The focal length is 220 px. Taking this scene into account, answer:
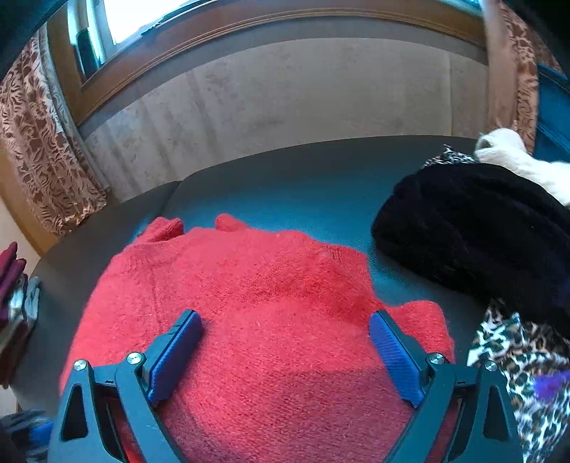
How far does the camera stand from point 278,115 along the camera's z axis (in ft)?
1.711

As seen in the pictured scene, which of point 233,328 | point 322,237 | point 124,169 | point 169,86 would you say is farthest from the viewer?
point 124,169

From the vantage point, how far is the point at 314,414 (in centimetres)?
6.8

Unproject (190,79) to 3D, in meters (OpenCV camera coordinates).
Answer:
(-0.258, -0.455, 0.424)

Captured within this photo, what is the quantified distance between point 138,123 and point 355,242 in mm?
709

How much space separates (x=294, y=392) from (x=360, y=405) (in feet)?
0.097

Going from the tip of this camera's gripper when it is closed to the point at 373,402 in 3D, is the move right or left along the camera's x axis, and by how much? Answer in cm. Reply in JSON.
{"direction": "right", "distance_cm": 3.7}

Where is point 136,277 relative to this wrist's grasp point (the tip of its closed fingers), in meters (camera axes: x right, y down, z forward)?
(-0.115, -0.011, 0.009)

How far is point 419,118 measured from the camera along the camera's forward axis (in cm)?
48.9

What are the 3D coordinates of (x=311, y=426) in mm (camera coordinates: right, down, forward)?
(11, 73, 63)

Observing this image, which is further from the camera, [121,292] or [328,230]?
[328,230]

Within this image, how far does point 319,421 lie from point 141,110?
76.9cm

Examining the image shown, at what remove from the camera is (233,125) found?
536 millimetres

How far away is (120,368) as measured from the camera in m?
0.055

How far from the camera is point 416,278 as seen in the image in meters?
0.171

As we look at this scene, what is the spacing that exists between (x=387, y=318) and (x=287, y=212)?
0.201 metres

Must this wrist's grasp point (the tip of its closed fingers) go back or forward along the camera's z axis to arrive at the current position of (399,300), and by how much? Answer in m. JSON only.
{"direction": "forward", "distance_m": 0.032}

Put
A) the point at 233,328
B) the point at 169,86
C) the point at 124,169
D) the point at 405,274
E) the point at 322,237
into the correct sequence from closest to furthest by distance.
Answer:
the point at 233,328 → the point at 405,274 → the point at 322,237 → the point at 169,86 → the point at 124,169

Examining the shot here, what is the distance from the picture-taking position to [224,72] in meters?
0.424

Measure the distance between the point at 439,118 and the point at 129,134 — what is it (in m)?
1.014

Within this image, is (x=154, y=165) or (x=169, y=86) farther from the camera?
(x=154, y=165)

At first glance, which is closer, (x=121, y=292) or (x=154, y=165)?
(x=121, y=292)

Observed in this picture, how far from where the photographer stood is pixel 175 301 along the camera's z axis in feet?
0.417

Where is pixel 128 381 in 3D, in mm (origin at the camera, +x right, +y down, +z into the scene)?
(-54, 48, 49)

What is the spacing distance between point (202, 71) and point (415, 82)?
1.993 feet

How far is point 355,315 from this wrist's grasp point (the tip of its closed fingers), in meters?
0.044

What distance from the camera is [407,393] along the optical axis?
2.41 inches
